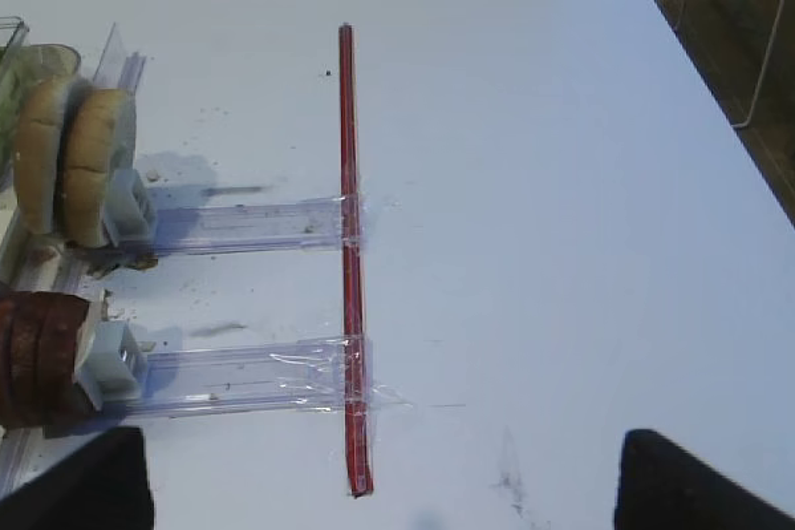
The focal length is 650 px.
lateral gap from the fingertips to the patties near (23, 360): 15.6 cm left
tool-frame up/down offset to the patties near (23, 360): 5.5 cm down
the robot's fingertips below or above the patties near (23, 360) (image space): below
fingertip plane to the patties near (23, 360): 15.6 cm
